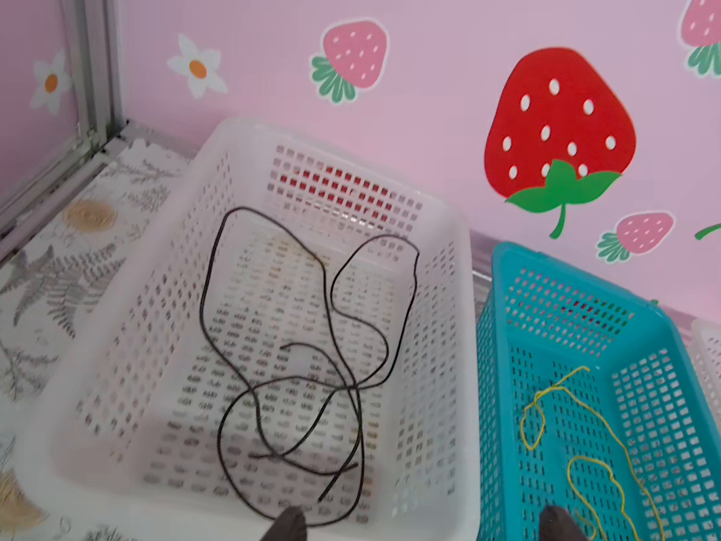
Q1. Where does the white basket seen at (118,442) sit, left or right, with respect to the gripper?
A1. Looks like left.

Q2. how far forward along the gripper's axis is the white basket seen at (118,442) relative to the finger tips
Roughly is fine.
A2. Looks like 6 inches.

